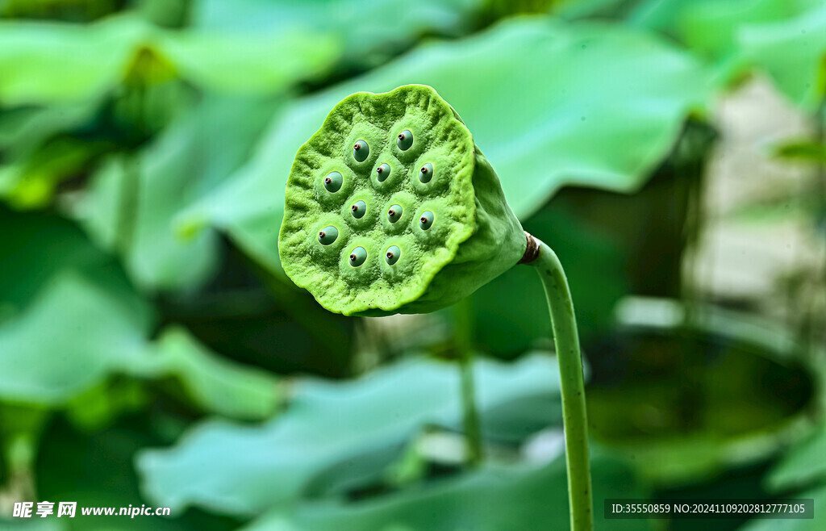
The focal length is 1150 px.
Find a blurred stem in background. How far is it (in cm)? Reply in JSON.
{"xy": [130, 174], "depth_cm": 99.6}
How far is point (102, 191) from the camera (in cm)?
104.3
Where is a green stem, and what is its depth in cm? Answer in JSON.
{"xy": [468, 381], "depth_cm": 72.6}
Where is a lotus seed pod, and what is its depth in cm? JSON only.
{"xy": [394, 209], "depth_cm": 41.5}
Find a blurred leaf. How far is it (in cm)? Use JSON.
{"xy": [505, 117], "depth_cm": 71.7}
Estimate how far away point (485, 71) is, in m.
0.748
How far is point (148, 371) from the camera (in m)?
0.809
